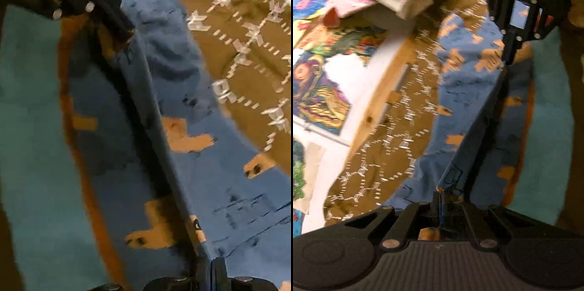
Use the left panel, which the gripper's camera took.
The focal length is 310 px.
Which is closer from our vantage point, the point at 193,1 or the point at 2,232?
the point at 2,232

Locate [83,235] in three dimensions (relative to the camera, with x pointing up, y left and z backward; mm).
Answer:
(-59, 43, -204)

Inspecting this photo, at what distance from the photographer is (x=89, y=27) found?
0.314m

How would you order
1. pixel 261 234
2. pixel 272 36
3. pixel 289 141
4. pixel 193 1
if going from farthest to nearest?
pixel 272 36
pixel 193 1
pixel 289 141
pixel 261 234

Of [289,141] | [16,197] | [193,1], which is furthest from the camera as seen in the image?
[193,1]

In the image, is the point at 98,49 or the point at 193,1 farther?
the point at 193,1

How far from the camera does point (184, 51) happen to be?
313mm

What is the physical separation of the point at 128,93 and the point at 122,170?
7.8 centimetres

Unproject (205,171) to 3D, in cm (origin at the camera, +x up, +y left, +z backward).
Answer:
(-2.2, -5.1, -26.3)

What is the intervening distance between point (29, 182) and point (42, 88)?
0.312ft

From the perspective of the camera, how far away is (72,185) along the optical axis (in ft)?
0.745

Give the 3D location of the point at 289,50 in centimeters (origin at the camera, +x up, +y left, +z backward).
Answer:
(15.3, -21.2, -43.0)

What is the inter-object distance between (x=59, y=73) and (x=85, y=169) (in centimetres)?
10.2

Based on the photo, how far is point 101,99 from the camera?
283 millimetres

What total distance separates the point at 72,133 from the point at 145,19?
14.6 cm

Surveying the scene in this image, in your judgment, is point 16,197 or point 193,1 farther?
point 193,1

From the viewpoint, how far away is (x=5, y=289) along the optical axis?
147mm

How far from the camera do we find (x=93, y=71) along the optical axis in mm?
293

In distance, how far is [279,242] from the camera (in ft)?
0.726

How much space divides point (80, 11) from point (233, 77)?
217 mm

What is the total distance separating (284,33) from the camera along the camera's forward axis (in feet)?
1.464

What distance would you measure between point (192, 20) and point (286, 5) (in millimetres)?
206

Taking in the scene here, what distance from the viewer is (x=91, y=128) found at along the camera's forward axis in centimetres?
26.6
